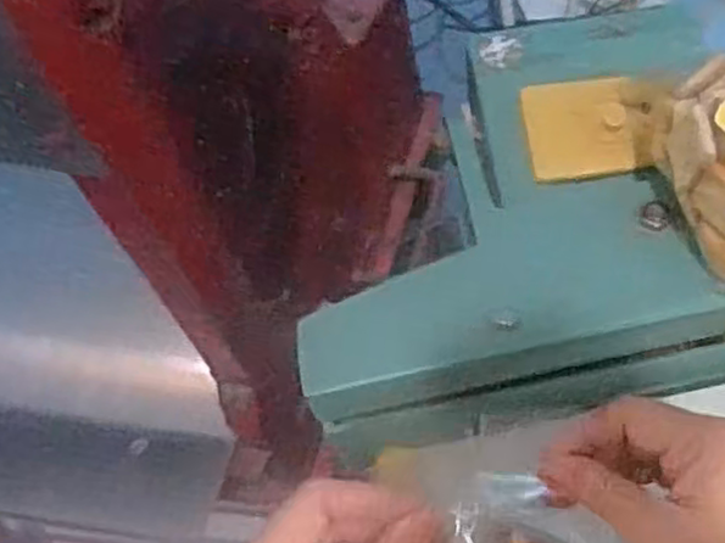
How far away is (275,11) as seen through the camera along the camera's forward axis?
635 millimetres

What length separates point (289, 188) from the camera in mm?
711

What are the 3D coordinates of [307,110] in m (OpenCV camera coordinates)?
(-0.037, -0.130, 0.726)

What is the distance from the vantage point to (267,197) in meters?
0.682

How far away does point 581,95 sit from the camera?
0.557 metres

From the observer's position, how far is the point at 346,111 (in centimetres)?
82.4

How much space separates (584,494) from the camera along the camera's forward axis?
329mm

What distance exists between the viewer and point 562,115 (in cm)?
56.2

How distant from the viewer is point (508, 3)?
911mm

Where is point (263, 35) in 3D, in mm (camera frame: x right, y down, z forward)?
(-61, -162, 629)

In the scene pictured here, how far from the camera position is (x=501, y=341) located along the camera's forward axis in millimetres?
473

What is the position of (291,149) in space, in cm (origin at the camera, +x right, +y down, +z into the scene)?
(-4.8, -9.5, 70.5)
